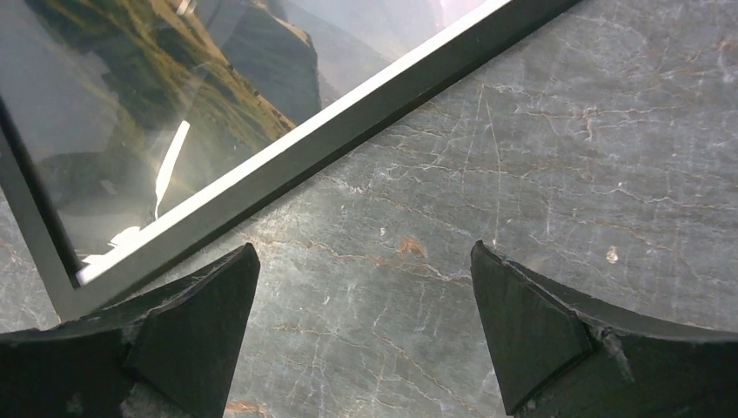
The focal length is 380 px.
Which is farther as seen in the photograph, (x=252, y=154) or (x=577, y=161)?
(x=252, y=154)

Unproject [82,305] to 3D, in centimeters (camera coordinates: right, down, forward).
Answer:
(-21.0, 7.0, 27.5)

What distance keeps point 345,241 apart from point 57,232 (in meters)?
0.225

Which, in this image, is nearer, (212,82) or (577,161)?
(577,161)

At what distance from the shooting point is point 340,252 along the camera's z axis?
0.852 ft

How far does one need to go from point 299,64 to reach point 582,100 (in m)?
0.194

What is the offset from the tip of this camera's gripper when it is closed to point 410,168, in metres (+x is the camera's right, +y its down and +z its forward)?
(0.031, -0.045, 0.108)

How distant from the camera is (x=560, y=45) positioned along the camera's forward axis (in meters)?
0.249

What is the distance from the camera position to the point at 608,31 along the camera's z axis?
0.803ft

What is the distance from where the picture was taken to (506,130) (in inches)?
9.82

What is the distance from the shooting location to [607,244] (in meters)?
0.233

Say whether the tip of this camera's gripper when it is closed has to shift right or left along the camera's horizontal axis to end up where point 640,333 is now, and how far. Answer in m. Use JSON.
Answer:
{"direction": "right", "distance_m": 0.048}

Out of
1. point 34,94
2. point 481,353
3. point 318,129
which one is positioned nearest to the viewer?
point 481,353

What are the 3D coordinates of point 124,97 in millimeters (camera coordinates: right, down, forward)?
(-189, -87, 289)

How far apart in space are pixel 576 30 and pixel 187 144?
28.3 cm

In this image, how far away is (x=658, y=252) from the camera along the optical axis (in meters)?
0.228

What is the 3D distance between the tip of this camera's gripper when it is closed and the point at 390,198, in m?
0.113

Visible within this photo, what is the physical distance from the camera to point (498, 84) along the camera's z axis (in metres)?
0.253

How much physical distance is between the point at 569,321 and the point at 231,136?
25.1 centimetres

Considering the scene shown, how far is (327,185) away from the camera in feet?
0.872

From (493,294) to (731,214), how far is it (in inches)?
8.05

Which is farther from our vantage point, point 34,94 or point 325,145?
point 34,94

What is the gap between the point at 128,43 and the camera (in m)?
0.292

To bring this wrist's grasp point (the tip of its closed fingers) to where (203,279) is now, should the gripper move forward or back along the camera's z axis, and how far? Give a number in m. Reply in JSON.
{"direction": "back", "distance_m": 0.046}

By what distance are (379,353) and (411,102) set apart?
170mm

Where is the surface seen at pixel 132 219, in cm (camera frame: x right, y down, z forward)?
(-17.4, 0.7, 27.8)

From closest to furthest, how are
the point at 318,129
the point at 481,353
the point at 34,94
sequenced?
the point at 481,353 < the point at 318,129 < the point at 34,94
